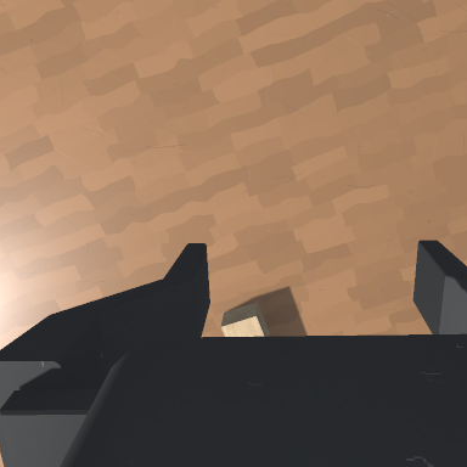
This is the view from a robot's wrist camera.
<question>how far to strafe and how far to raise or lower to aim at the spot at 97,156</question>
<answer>left by 106 mm, up by 9 mm</answer>
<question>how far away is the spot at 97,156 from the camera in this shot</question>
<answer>265 mm</answer>
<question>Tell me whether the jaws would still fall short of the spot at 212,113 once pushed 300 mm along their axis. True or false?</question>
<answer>false</answer>
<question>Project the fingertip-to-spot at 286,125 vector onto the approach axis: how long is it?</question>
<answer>133 mm</answer>
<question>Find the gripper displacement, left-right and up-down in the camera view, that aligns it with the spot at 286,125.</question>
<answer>left by 4 mm, up by 25 mm</answer>
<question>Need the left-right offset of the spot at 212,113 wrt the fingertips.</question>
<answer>left by 43 mm</answer>
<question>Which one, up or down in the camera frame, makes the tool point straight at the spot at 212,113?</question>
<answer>up</answer>
